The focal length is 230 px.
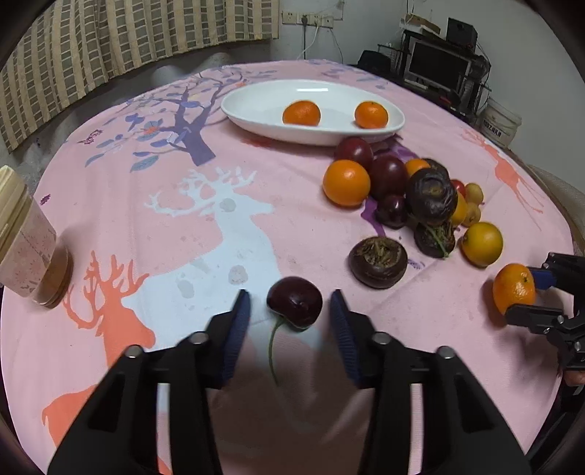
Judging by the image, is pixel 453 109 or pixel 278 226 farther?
pixel 453 109

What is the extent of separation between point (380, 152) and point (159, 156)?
10.46 inches

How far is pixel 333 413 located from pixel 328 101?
1.333ft

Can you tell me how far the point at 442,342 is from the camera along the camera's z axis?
4.33 inches

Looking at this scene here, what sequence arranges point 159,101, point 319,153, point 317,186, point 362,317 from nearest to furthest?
point 362,317
point 317,186
point 319,153
point 159,101

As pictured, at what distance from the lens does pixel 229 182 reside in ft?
0.640

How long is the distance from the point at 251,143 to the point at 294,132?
60 millimetres

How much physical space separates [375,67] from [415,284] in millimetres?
1356

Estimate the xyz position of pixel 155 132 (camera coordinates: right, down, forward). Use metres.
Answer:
(-0.207, -0.168, 0.273)

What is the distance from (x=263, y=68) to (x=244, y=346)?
0.706 meters

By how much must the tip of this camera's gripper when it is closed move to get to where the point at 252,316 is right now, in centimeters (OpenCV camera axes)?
(-2.1, 0.9, -0.6)

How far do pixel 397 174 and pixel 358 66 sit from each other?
1.309m

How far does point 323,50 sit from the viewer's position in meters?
0.949

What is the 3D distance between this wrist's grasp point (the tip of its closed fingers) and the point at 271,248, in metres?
0.039

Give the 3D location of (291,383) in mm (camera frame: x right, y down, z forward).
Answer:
(1, 75, 101)

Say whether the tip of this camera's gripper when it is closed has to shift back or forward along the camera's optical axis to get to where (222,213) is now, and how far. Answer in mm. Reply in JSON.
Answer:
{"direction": "forward", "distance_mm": 42}

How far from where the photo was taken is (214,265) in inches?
5.68

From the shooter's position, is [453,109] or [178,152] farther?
[453,109]

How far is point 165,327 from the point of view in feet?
0.376

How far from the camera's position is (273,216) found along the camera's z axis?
172 mm

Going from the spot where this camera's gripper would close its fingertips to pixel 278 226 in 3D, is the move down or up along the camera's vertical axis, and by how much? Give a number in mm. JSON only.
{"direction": "up", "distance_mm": 46}

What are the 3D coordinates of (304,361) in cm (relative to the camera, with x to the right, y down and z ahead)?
(0.8, 6.5, 10.9)

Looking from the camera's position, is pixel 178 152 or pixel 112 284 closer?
pixel 112 284

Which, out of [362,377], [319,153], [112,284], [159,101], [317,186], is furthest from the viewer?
[159,101]

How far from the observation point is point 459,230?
17.1 centimetres

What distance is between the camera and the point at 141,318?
116 mm

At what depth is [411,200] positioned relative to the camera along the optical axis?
0.146 metres
